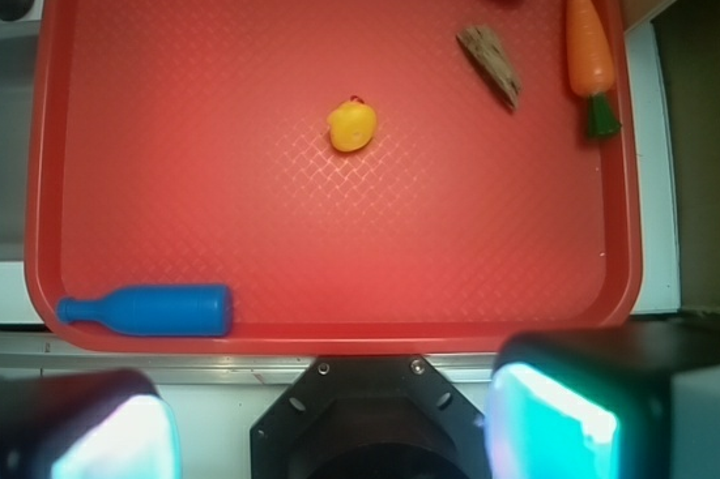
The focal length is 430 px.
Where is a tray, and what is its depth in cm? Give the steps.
Position in the image: (201, 122)
Opposite edges: (32, 140), (633, 140)
Size in pixels = 633 - 32 = 601 px
True size ~ 40.7 cm
Depth = focal length * true size / size in pixels = 430 * 40.7 / 601 = 29.1 cm
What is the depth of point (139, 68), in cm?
29.4
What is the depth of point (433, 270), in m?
0.290
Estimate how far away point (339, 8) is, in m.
0.300
